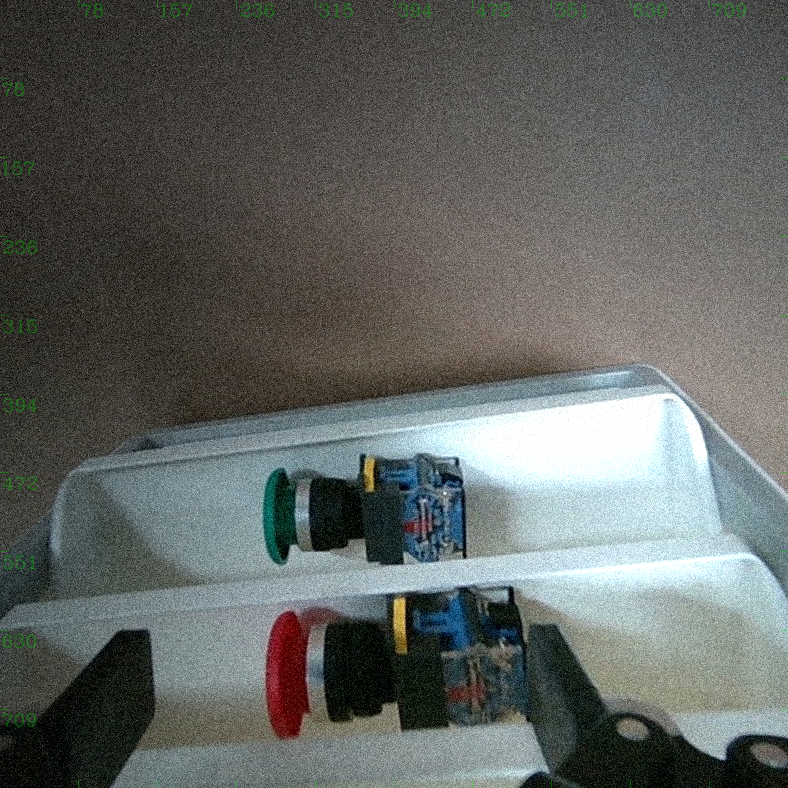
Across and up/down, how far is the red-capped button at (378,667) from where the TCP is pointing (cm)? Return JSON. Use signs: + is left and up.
{"left_cm": -0.9, "up_cm": -1.6}
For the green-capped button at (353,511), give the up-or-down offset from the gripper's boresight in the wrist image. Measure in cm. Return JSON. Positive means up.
{"up_cm": 1.4}
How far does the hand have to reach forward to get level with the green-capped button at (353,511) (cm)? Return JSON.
{"value_cm": 7.9}
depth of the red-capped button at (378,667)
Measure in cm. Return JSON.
{"value_cm": 18.3}
